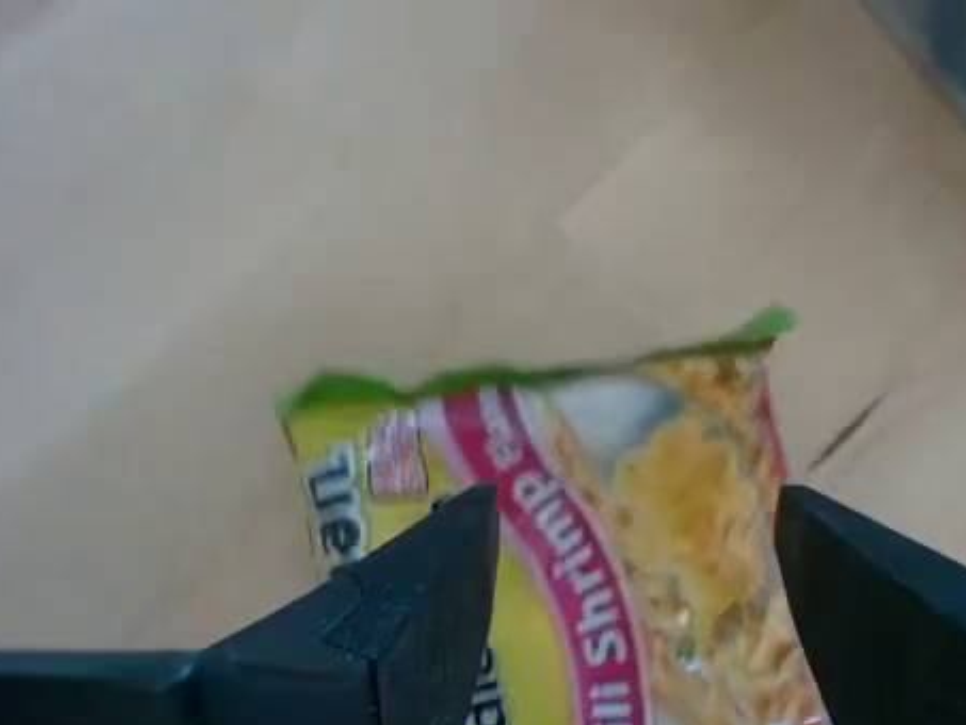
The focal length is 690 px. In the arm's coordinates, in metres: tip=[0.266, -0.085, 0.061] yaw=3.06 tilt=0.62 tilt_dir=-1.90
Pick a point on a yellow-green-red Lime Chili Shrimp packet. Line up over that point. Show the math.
Yellow-green-red Lime Chili Shrimp packet: at (685, 461)
Spot straight below the gripper: (592, 524)
Gap right in the picture ≈ 0.020 m
Gap up in the picture ≈ 0.014 m
Picture right, in the arm's axes = (cos(yaw), sin(yaw)) = (cos(3.06), sin(3.06)) = (-0.997, 0.082)
Picture up, in the arm's axes = (-sin(yaw), cos(yaw)) = (-0.082, -0.997)
Move = gap right × picture right + gap up × picture up = 0.020 × (-0.997, 0.082) + 0.014 × (-0.082, -0.997) = (-0.021, -0.012) m
Goal = tip + move = (0.266, -0.085) + (-0.021, -0.012) = (0.245, -0.097) m
Distance to move = √((-0.021)² + (-0.012)²) = 0.024 m
Lined up to begin with (within 0.02 m)? 0.024 ≥ 0.02, so no
